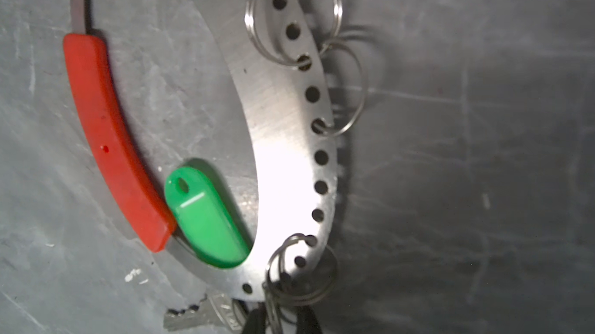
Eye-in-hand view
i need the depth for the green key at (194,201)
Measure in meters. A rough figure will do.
Around 0.10 m
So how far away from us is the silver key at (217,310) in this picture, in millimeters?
Around 112 mm
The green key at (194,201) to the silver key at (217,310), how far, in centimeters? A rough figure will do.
Around 4 cm
